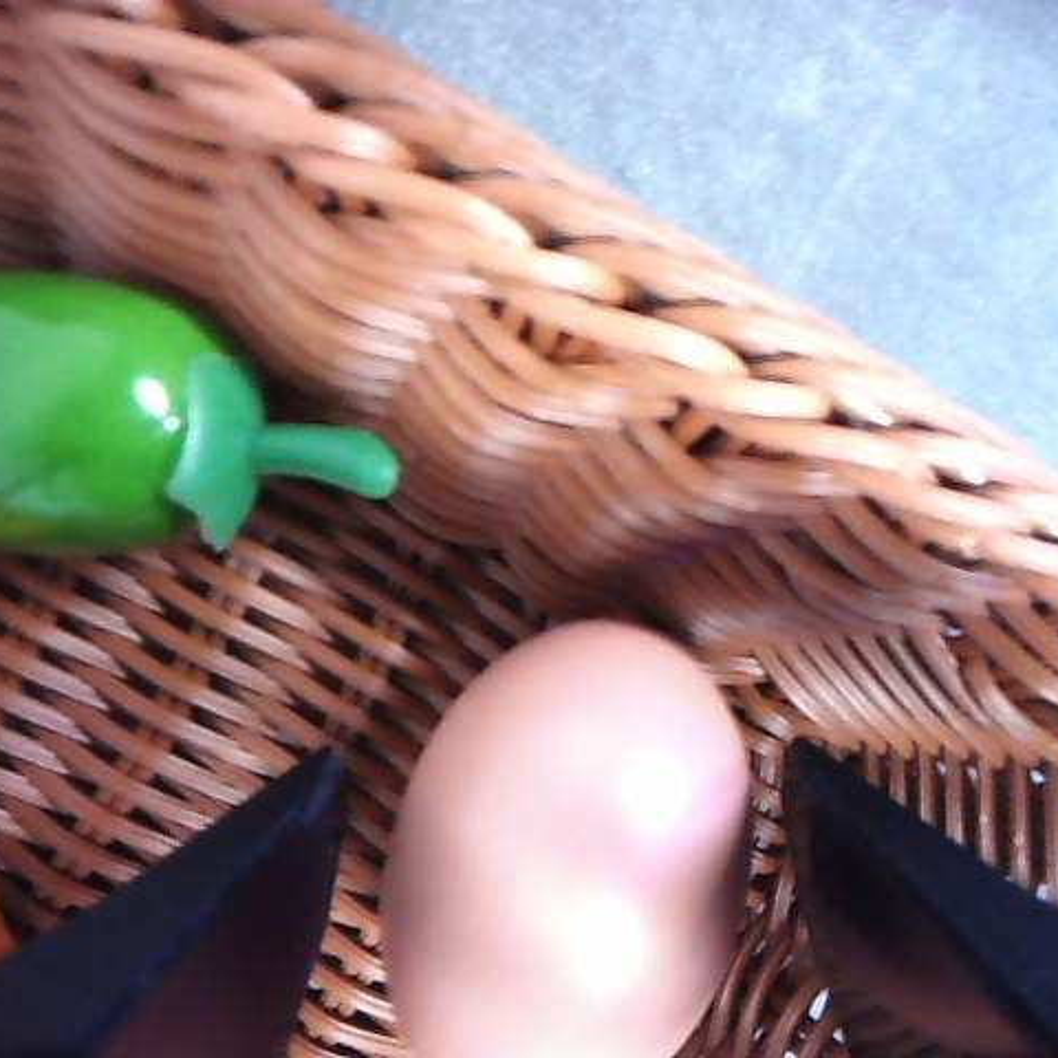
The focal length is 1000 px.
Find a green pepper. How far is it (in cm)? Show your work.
Pixel: (47, 422)
Endpoints: (115, 549), (125, 286)
Apparent span = sqrt((125 - 115)^2 + (549 - 286)^2) = 263 px
Actual span ≈ 2.8 cm
Depth = focal length * actual span / apparent span = 1000 * 2.8 / 263 = 10.6 cm
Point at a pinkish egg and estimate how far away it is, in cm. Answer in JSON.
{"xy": [571, 871], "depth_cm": 11.1}
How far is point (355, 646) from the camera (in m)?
0.147
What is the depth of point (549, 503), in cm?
12.4
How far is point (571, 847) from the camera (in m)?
0.111
